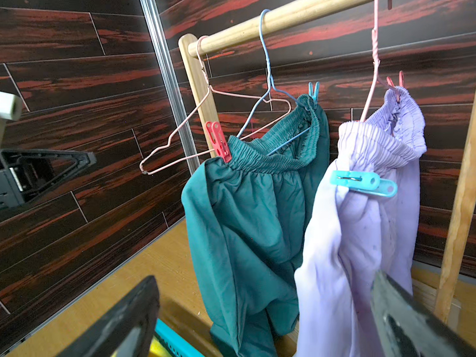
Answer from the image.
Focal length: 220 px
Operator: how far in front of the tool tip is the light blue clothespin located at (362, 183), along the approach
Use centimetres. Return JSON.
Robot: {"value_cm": 8.3}
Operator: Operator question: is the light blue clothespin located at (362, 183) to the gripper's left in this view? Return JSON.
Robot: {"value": false}
